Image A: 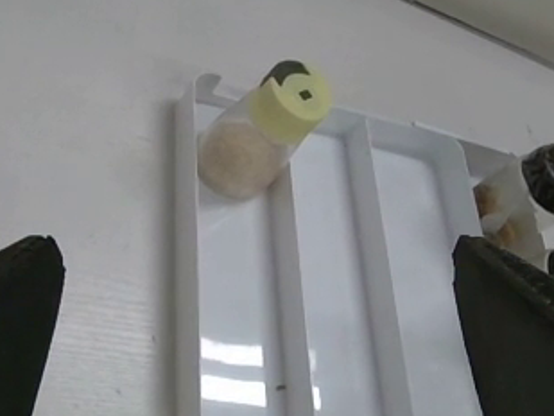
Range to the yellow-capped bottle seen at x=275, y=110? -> 444mm
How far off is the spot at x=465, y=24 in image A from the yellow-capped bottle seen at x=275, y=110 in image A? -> 457mm
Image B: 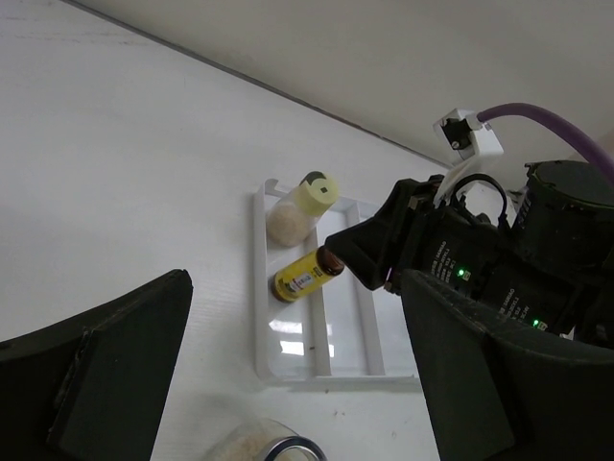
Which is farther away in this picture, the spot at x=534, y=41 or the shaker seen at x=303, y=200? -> The spot at x=534, y=41
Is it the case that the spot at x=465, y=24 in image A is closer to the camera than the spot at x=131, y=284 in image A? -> No
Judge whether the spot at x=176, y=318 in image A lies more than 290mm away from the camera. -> Yes
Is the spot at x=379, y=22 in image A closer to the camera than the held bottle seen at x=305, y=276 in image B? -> No
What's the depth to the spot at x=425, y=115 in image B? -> 745mm
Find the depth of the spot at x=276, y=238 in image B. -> 505mm
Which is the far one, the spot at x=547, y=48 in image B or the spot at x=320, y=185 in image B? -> The spot at x=547, y=48 in image B
